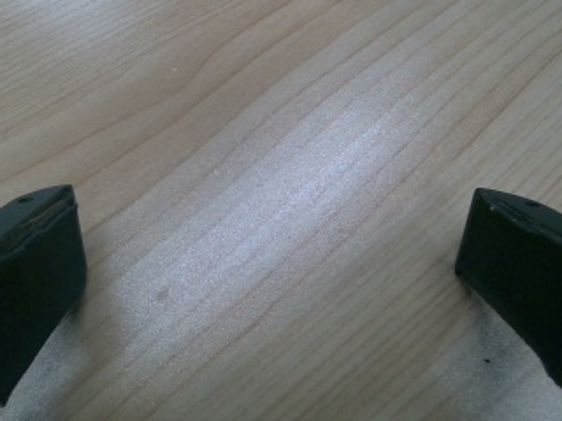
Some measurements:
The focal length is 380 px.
**Question:** Pixel (380, 202) to pixel (274, 106), how far (centimeters)?
**Answer:** 4.2 centimeters

**Question:** Pixel (485, 23) to pixel (32, 137), how far (centimeters)?
**Answer:** 15.3 centimeters

**Question:** Pixel (434, 385) to pixel (541, 174), how far (centimeters)?
**Answer:** 6.9 centimeters

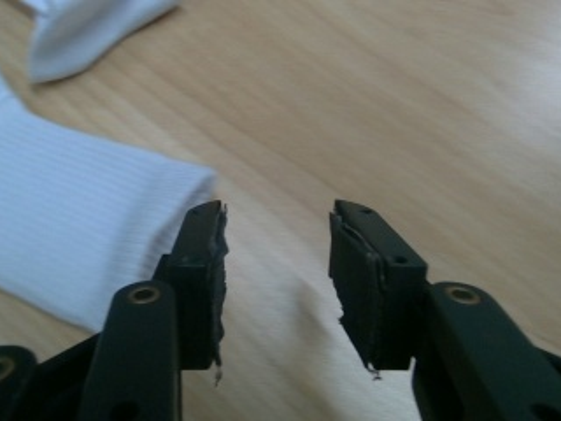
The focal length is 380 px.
**Question:** Pixel (48, 118) to pixel (432, 53), how far (centimeters)?
**Answer:** 18.7 centimeters

**Question:** Pixel (460, 253) to pixel (477, 285), how far (centimeters)?
**Answer:** 1.3 centimeters

**Question:** Pixel (88, 171) to pixel (467, 193), how far (centimeters)?
**Answer:** 15.3 centimeters

